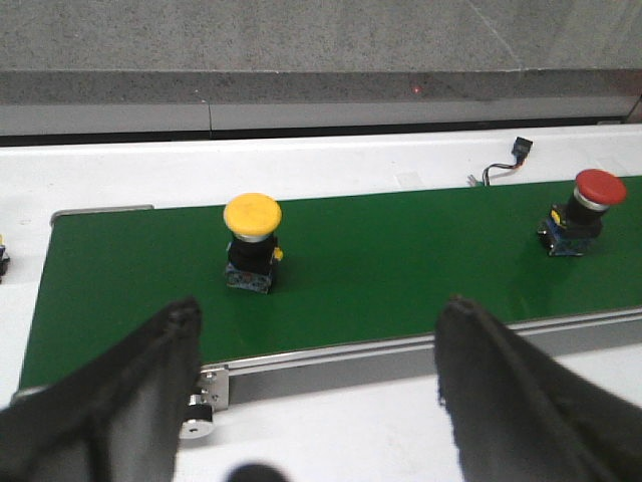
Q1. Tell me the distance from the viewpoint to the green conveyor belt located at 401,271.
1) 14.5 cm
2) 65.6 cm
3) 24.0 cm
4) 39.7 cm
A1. 4

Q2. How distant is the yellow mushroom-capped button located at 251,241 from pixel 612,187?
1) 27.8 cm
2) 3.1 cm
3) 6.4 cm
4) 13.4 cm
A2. 1

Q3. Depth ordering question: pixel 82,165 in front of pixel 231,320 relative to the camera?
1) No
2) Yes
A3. 1

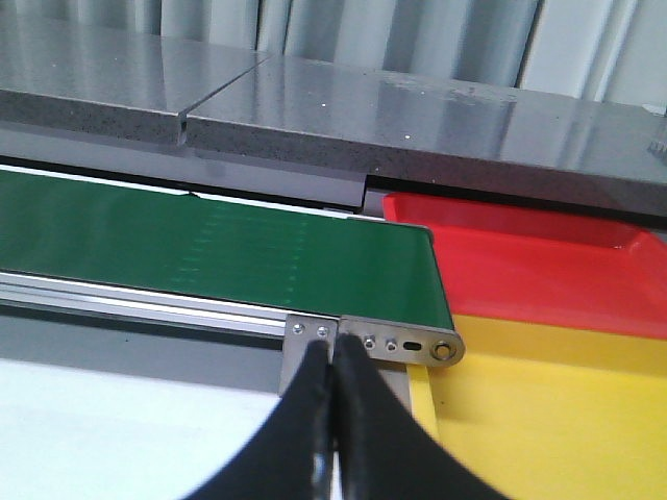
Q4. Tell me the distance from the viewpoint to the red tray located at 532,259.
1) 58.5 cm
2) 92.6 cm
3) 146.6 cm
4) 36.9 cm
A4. 1

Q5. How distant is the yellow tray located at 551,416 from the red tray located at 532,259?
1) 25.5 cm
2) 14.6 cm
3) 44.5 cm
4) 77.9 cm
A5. 1

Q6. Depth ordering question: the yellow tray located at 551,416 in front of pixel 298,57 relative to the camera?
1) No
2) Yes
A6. 2

